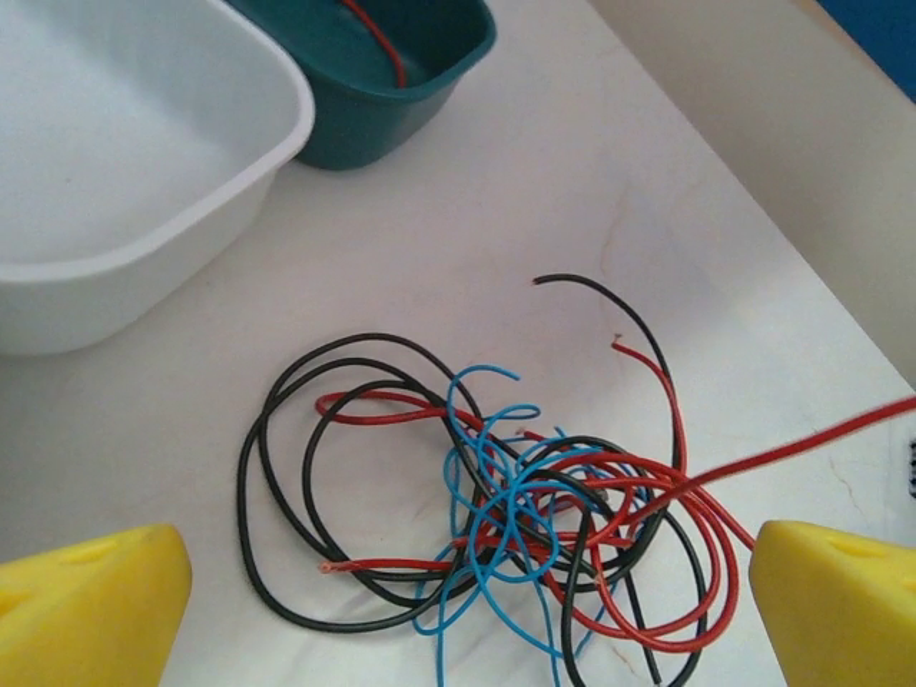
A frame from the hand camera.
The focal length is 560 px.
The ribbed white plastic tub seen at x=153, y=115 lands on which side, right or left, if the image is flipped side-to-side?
right
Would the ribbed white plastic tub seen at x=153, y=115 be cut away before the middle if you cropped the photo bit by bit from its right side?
no
